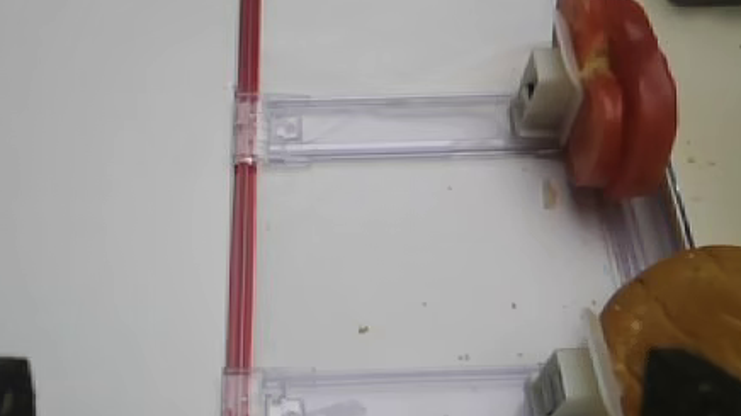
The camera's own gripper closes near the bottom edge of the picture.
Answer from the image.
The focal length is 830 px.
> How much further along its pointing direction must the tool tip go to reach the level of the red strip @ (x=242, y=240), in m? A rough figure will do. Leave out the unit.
0.20
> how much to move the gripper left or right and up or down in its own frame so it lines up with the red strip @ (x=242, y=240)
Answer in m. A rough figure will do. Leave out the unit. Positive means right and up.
(-0.04, -0.06)
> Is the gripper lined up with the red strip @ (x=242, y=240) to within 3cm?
No.
